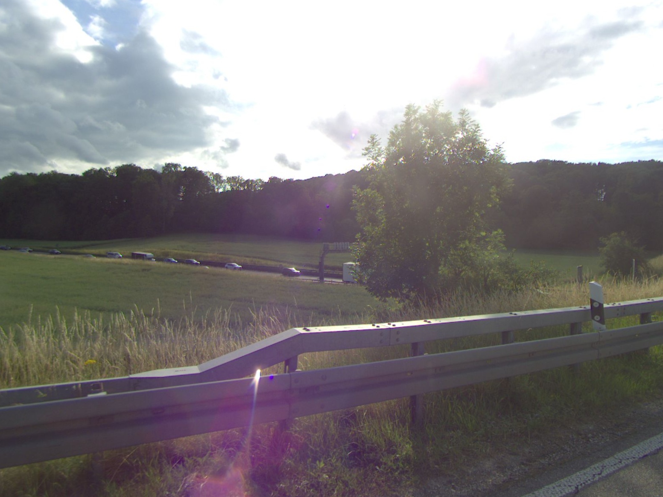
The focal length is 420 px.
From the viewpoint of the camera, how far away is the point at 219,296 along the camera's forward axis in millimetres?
41168

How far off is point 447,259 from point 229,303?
26.9 metres

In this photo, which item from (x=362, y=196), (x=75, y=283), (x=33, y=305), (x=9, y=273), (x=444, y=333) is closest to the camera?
(x=444, y=333)

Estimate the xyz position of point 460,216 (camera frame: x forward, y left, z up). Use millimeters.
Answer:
(13346, -4019, 956)

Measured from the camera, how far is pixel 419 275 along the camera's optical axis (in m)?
13.7

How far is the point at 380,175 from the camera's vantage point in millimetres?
14689

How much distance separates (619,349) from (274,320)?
26.6 m

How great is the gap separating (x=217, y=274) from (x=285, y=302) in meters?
28.0

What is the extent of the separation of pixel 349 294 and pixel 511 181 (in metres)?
36.3

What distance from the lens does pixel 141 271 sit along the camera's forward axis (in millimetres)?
67006

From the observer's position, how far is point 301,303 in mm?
41303

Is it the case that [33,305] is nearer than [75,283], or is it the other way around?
[33,305]

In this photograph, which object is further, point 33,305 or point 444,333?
point 33,305

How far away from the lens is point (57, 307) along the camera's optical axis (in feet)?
97.4

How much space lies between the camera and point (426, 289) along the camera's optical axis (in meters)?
12.9

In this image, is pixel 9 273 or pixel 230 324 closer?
pixel 230 324

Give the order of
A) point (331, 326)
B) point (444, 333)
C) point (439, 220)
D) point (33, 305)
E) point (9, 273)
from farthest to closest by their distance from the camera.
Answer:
point (9, 273)
point (33, 305)
point (331, 326)
point (439, 220)
point (444, 333)

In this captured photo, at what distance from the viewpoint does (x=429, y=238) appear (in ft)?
44.8

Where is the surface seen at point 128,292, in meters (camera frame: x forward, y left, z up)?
(43.40, 21.50, -4.45)

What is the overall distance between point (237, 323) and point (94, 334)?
8205 millimetres

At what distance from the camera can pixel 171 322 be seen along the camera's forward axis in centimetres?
2813

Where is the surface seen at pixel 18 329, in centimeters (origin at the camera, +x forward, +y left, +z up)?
(2128, 1652, -409)

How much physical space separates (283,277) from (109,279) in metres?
24.7
